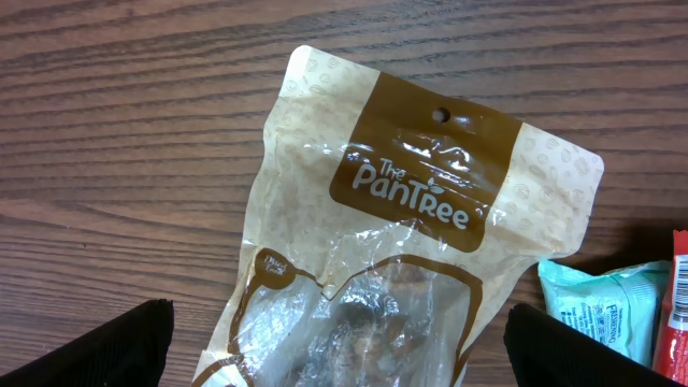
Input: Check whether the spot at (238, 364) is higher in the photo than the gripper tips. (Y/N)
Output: N.
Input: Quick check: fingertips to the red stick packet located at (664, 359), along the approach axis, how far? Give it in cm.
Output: 3.5
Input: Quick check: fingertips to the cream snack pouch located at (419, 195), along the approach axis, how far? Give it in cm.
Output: 6.6
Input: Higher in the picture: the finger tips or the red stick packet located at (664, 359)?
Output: The finger tips.
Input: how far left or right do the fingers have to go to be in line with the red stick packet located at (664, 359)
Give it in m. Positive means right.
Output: +0.139
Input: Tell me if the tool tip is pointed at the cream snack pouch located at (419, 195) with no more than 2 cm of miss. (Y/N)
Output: N.
